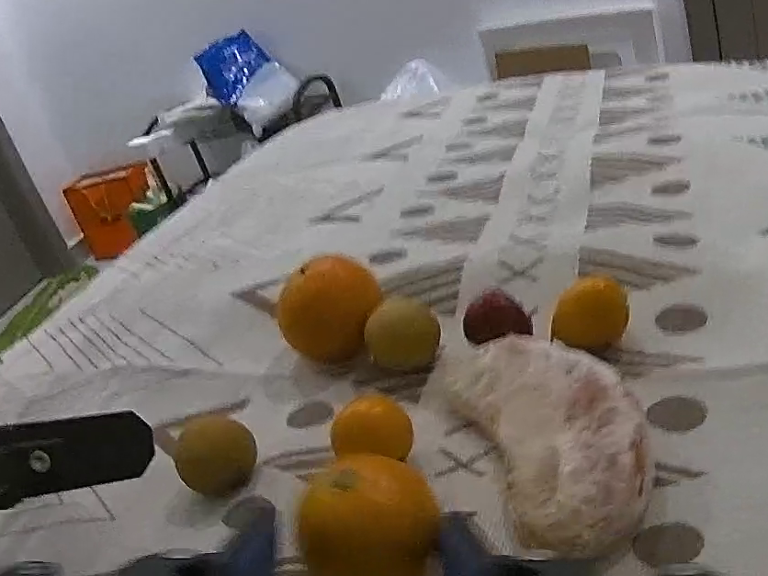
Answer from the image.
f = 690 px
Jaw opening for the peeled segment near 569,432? 1.6 inches or so.
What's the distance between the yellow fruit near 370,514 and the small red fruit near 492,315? It comes to 4.5 inches.
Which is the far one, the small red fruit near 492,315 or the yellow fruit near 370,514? The small red fruit, I'd say.
